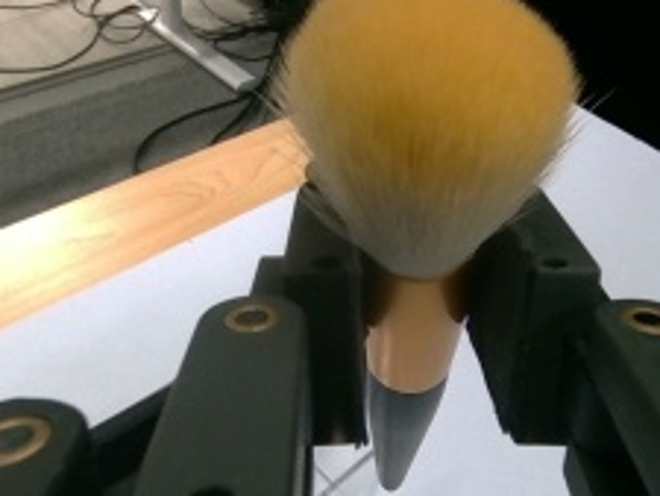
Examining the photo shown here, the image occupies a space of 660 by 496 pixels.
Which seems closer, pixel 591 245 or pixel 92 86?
pixel 591 245

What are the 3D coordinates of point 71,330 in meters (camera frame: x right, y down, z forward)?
(-0.141, 0.046, 0.359)

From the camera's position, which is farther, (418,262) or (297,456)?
(418,262)

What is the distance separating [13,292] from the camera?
402 millimetres

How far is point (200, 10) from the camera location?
214.0cm

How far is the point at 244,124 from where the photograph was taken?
5.615 feet

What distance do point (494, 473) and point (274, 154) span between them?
0.319 m

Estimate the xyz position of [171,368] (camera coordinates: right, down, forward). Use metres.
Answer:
(-0.084, 0.065, 0.346)

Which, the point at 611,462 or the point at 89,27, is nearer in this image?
the point at 611,462

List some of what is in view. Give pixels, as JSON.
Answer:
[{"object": "makeup brush", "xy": [423, 121]}]

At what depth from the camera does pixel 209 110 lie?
175.0 cm

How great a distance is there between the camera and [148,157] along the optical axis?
1572 mm

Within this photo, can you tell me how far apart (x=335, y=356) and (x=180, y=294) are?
0.309 metres

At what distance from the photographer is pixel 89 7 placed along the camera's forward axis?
2.101m

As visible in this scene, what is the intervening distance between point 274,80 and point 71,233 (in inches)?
58.86

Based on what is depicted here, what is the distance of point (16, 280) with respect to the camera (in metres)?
0.410

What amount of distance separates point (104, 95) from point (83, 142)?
215 mm

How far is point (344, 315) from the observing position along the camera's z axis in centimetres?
8.8
